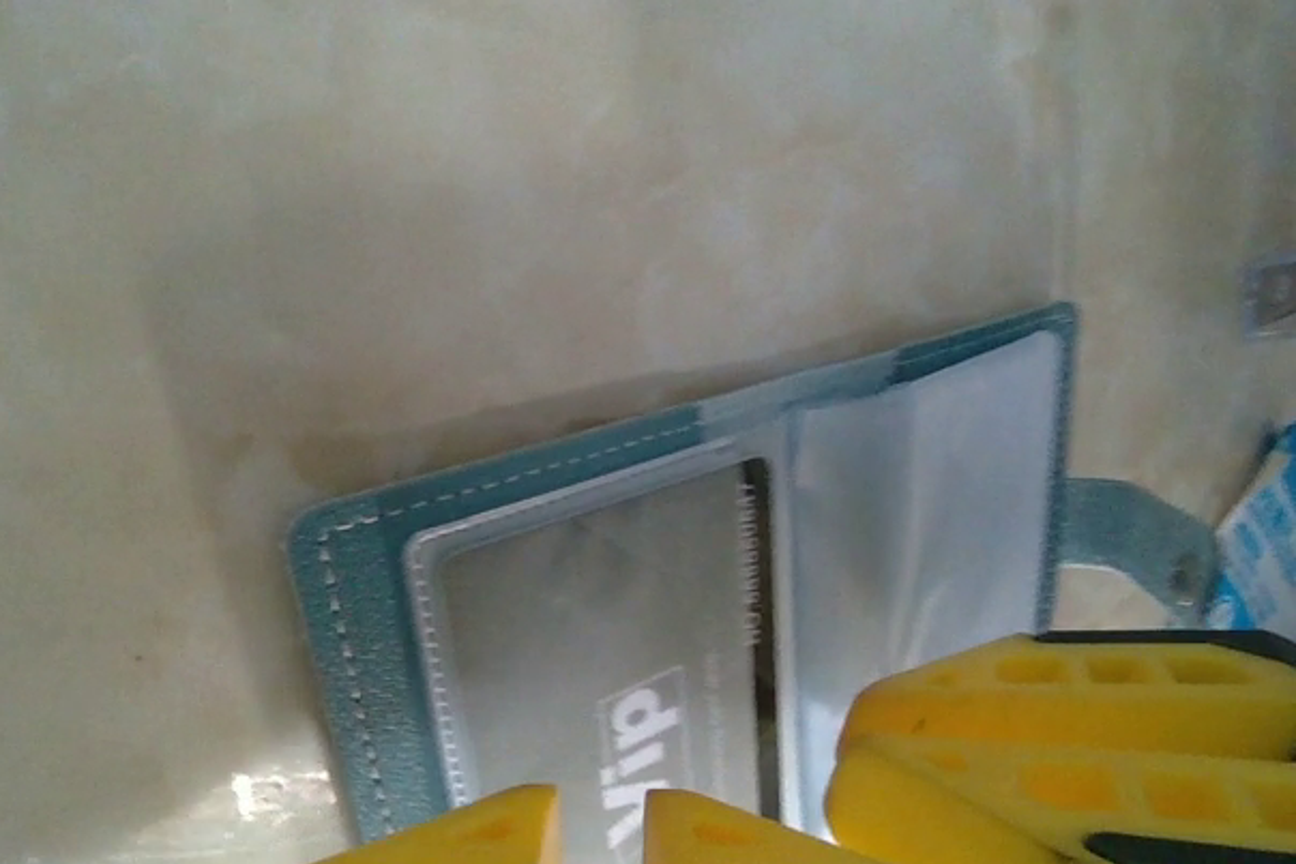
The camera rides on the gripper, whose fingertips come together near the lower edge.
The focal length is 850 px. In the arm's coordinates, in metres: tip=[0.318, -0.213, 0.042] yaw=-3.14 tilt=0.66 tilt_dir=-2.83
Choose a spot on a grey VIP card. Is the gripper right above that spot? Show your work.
Grey VIP card: at (606, 633)
Going straight down, the gripper lands at: (502, 745)
Error right in the image ≈ 0.016 m
Error up in the image ≈ 0.013 m
Image right, in the arm's axes = (cos(yaw), sin(yaw)) = (cos(-3.14), sin(-3.14)) = (-1.000, -0.002)
Image up, in the arm's axes = (-sin(yaw), cos(yaw)) = (0.002, -1.000)
Move = error right · image right + error up · image up = 0.016 · (-1.000, -0.002) + 0.013 · (0.002, -1.000) = (-0.016, -0.013) m
New position = tip + move = (0.318, -0.213) + (-0.016, -0.013) = (0.302, -0.226) m
Length of the move = √((-0.016)² + (-0.013)²) = 0.021 m
Lined up (within 0.02 m)? 0.021 ≥ 0.02, so no
